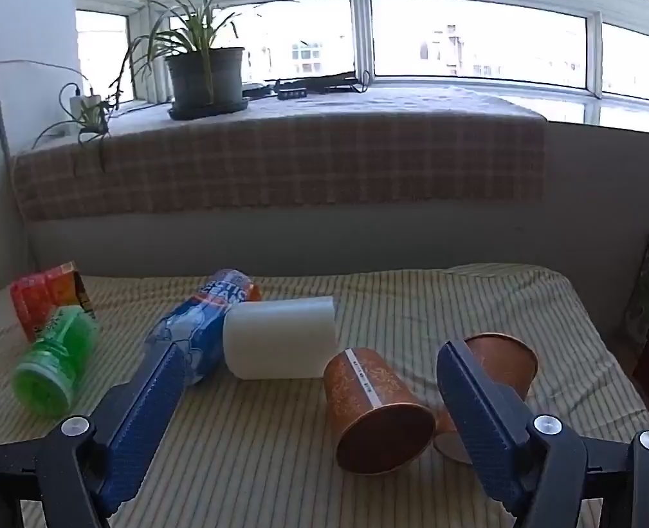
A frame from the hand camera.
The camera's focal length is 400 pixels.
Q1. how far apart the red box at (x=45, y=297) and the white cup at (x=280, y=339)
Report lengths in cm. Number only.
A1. 27.9

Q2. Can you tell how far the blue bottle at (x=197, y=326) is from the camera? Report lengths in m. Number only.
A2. 0.331

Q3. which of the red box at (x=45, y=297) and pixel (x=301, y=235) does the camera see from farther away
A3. pixel (x=301, y=235)

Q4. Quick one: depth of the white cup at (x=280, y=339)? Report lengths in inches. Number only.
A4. 12.4

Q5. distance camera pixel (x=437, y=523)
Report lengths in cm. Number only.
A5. 21.4

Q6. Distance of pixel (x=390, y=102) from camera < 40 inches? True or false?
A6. True.

